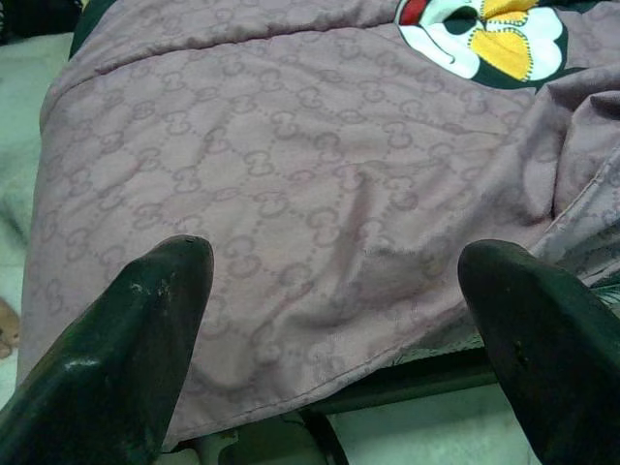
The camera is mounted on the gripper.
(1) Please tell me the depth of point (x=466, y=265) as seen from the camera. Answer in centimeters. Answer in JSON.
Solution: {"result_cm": 10.1}
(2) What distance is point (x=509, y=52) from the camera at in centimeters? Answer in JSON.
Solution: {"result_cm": 22.7}
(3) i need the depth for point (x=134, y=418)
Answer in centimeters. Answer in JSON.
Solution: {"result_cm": 6.3}
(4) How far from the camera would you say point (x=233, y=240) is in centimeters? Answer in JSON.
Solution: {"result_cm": 15.1}
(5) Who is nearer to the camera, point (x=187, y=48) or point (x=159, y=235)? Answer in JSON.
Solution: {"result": "point (x=159, y=235)"}
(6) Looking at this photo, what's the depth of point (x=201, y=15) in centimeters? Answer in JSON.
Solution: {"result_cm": 22.4}
